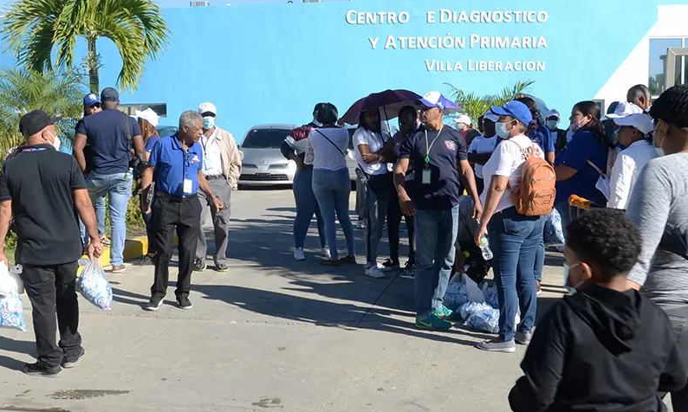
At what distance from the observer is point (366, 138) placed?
9.31 m

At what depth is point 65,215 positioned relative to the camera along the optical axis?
598cm

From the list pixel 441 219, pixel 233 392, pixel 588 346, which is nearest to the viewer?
pixel 588 346

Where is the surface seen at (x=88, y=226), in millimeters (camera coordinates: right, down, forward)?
(-1768, 141, 6102)

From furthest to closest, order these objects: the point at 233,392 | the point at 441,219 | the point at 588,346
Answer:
1. the point at 441,219
2. the point at 233,392
3. the point at 588,346

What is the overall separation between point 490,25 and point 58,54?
1303 cm

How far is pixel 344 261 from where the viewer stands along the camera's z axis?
32.9ft

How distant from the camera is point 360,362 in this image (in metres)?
6.36

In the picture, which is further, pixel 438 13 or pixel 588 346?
pixel 438 13

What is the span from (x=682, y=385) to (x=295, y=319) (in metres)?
4.99

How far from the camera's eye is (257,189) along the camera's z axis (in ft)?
65.3

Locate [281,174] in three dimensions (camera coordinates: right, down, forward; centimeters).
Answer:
(-139, -70, 1951)

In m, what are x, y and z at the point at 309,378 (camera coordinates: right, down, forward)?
(-0.23, 1.18, 6.00)

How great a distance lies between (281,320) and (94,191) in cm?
291

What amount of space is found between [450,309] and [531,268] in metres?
1.10

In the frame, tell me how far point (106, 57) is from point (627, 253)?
909 inches

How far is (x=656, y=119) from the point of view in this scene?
11.2 ft

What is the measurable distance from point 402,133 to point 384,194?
30.0 inches

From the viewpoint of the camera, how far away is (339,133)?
9.51 meters

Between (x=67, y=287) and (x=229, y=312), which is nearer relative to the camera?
(x=67, y=287)

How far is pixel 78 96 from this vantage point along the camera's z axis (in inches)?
473

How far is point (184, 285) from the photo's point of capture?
792cm

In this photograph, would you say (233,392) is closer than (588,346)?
No
